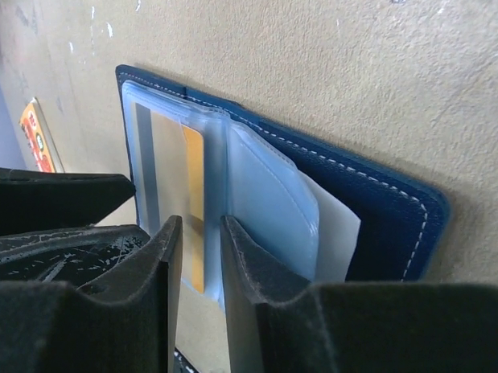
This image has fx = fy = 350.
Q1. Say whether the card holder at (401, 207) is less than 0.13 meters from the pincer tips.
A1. Yes.

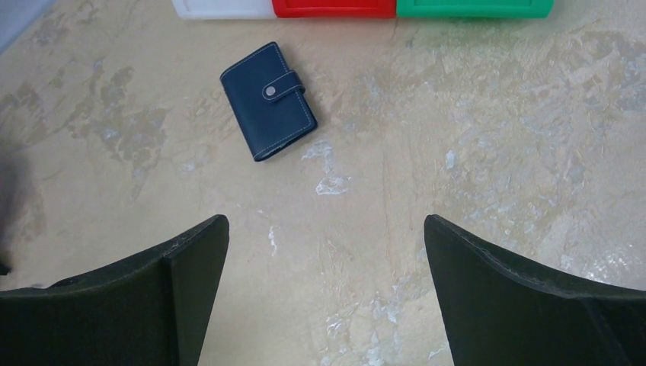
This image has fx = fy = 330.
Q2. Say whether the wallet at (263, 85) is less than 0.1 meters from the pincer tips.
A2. No.

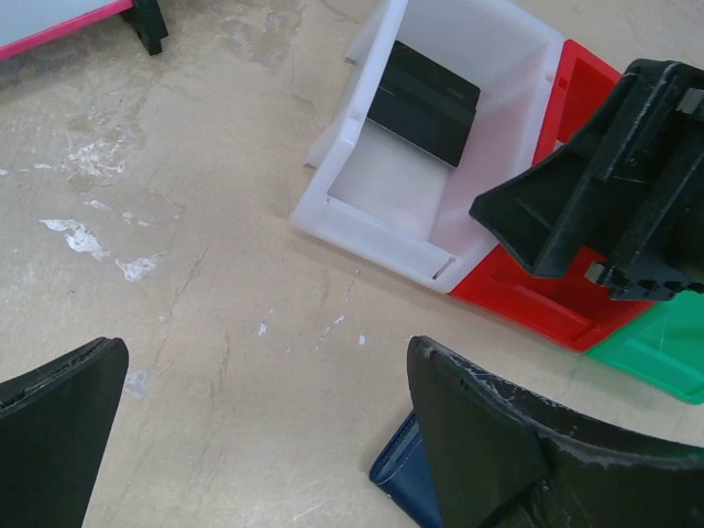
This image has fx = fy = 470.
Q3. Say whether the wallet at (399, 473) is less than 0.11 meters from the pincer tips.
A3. No.

